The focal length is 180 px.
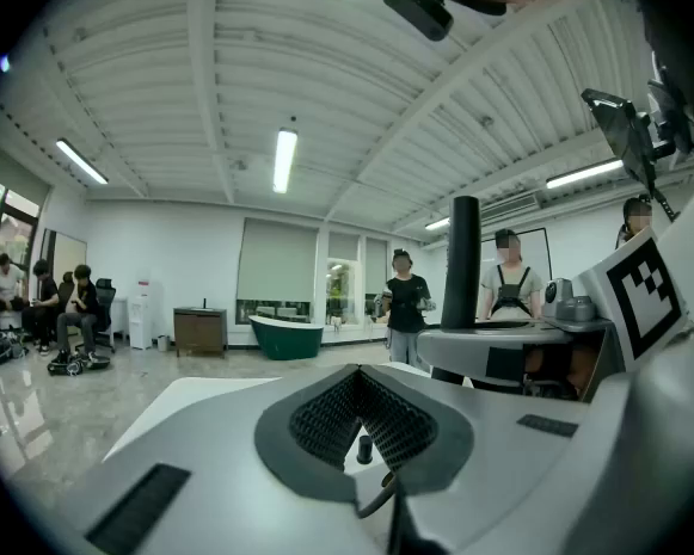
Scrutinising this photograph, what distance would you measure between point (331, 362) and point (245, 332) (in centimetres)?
166.1

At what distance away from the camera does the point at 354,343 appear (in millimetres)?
3776

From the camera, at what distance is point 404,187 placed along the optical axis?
268.3 cm

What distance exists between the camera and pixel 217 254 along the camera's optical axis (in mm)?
2883

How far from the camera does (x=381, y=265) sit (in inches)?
171.10

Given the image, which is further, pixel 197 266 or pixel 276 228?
pixel 276 228

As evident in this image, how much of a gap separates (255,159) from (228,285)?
2.16m

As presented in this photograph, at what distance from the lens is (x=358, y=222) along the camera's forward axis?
3.86 meters

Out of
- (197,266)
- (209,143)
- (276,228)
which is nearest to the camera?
(209,143)

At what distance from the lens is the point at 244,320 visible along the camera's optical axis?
3.07 metres

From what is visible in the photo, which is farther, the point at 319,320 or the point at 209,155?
the point at 319,320

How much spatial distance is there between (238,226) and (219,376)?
2.57 m

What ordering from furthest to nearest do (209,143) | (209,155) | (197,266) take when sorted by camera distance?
(197,266)
(209,155)
(209,143)

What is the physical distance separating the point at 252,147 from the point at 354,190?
152.8 centimetres

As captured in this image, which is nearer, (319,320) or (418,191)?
(418,191)

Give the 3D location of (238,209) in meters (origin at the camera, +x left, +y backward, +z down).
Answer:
(2.098, -3.067, -1.308)

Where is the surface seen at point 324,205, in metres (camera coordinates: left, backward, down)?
(0.457, -3.424, -1.427)

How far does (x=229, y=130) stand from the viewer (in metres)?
1.48

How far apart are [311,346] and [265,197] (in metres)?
2.77

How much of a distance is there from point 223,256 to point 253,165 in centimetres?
169.7

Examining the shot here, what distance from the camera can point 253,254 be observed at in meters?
3.20

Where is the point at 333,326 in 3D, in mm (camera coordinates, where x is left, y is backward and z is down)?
(274, -3621, 1011)

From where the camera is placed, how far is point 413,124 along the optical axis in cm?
135.1
